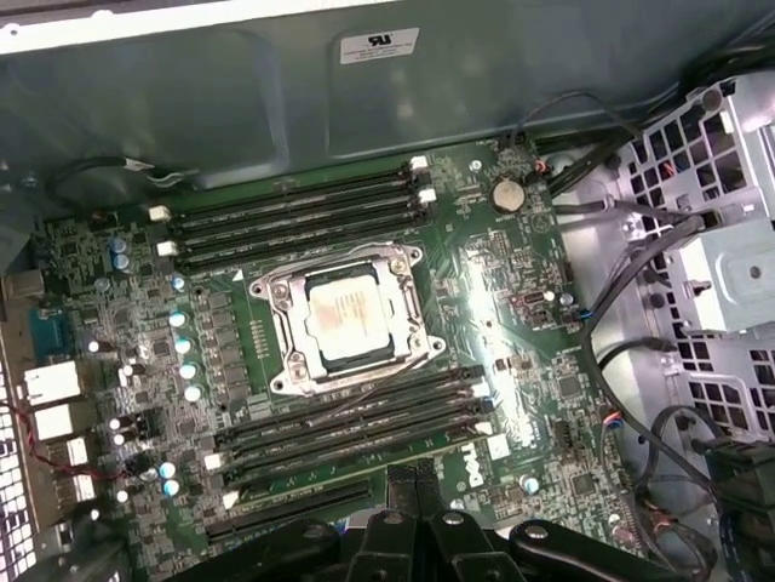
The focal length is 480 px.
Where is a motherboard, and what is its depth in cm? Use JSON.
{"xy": [292, 336], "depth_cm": 27.1}
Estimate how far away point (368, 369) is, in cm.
27.5
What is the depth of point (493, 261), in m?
0.30
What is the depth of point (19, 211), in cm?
21.4
